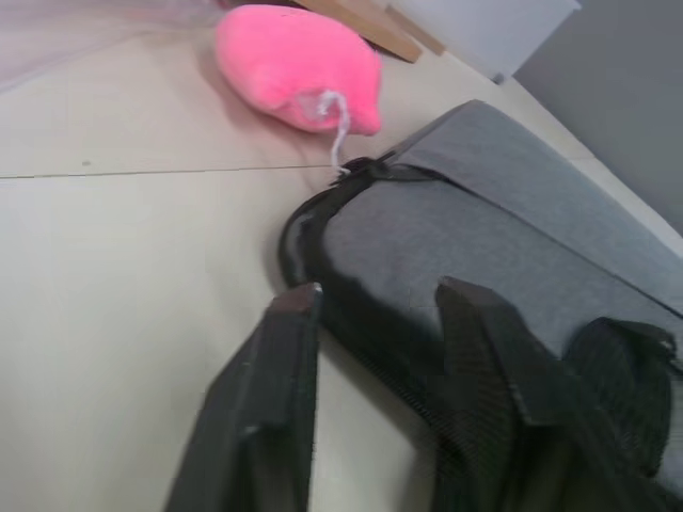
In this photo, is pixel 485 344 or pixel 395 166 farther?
pixel 395 166

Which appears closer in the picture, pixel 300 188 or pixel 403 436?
pixel 403 436

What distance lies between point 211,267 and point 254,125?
0.104 m

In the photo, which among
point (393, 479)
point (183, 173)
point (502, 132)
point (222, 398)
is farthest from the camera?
point (502, 132)

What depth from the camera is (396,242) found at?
0.167 metres

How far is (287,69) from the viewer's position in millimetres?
217

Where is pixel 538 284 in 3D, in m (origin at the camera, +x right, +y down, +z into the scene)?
(0.084, 0.013, 0.178)

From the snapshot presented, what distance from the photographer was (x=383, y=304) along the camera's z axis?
146mm

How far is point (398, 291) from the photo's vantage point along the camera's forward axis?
0.150 metres

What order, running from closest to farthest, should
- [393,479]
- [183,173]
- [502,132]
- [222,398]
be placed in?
[222,398] → [393,479] → [183,173] → [502,132]

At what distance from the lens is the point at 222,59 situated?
22.4 cm

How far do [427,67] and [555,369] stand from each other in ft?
1.568

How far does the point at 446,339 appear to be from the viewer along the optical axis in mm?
92

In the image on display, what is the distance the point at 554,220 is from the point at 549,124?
0.500 metres

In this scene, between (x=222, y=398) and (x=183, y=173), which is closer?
(x=222, y=398)

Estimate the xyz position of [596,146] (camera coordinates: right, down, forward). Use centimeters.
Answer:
(41.9, -17.8, 68.4)

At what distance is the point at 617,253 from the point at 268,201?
0.185 metres

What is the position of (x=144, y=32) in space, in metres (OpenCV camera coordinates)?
(-0.107, -0.120, 0.223)

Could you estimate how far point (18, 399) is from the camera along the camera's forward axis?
10.5cm

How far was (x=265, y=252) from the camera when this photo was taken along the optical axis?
7.28 inches

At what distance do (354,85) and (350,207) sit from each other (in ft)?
0.293

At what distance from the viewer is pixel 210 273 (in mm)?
163

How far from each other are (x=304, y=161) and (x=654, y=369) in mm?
187
